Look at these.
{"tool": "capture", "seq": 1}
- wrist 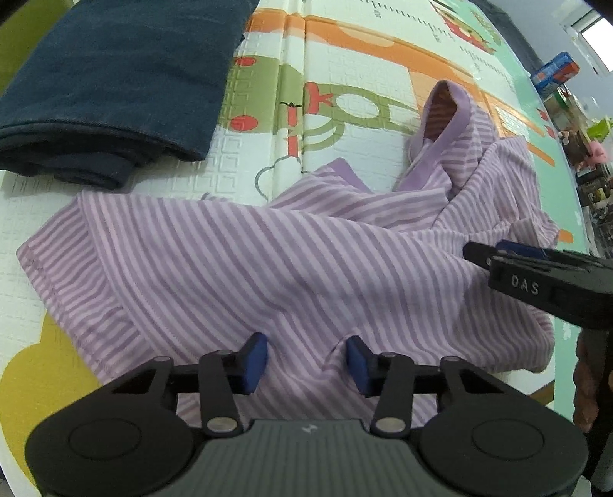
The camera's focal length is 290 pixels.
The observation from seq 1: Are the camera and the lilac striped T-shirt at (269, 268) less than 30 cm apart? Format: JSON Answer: {"value": true}
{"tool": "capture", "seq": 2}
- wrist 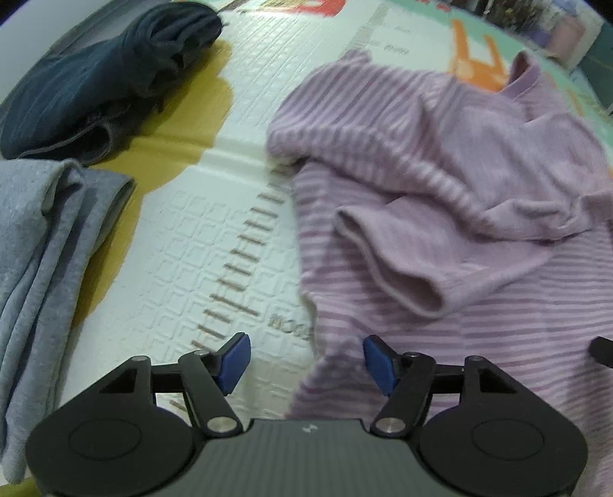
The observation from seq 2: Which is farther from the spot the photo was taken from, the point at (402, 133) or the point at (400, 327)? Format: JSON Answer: {"value": "point at (402, 133)"}
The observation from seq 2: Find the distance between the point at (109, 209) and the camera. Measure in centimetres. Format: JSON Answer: {"value_cm": 18.1}
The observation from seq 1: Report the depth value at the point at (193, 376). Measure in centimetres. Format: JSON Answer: {"value_cm": 8.0}
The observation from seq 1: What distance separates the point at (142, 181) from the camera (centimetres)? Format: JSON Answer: {"value_cm": 18.0}
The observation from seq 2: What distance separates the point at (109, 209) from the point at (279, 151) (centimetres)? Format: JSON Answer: {"value_cm": 13.6}
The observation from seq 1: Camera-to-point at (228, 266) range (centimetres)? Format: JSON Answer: {"value_cm": 13.2}
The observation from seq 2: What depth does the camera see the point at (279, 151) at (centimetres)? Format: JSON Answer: {"value_cm": 19.4}
